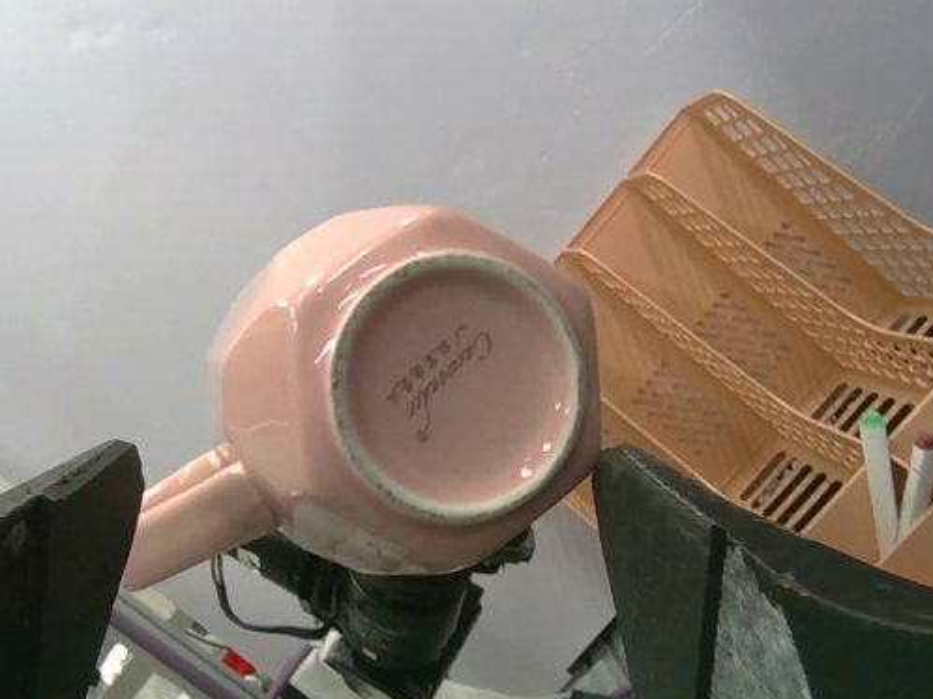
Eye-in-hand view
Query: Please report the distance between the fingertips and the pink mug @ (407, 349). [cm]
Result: 2.5 cm
